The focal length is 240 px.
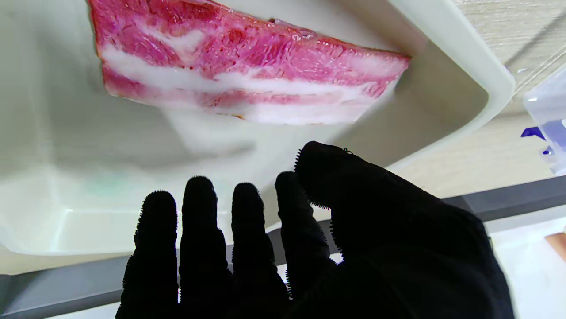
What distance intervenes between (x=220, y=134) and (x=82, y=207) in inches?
6.56

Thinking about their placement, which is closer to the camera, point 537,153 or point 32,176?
point 32,176

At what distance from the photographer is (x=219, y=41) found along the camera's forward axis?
106 mm

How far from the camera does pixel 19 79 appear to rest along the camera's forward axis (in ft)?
0.35

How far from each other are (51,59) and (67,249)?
19.7 centimetres

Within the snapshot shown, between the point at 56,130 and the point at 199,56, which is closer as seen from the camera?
the point at 199,56

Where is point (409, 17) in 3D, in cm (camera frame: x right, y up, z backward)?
(4.3, 4.6, -7.6)

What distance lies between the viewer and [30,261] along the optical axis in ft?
1.34

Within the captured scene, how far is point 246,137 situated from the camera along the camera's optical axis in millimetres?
177

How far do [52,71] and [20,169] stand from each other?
81 mm

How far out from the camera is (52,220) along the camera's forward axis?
210 mm

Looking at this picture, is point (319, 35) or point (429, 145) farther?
point (429, 145)

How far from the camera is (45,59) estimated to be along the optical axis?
10.3 cm

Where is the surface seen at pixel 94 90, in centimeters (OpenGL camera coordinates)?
(-9.1, 3.6, -12.2)

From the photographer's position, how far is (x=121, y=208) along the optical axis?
9.68 inches

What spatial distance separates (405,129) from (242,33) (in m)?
0.12

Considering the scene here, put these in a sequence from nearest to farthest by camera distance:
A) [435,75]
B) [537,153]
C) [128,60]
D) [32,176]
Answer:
[128,60] < [435,75] < [32,176] < [537,153]

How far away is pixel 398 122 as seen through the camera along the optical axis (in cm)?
16.1

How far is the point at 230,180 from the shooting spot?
9.12 inches

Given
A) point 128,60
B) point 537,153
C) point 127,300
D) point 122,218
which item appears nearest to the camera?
point 127,300

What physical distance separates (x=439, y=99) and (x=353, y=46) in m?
0.06

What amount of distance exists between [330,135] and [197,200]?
0.393 feet

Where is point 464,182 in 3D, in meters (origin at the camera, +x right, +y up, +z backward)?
(0.334, -0.037, -0.421)
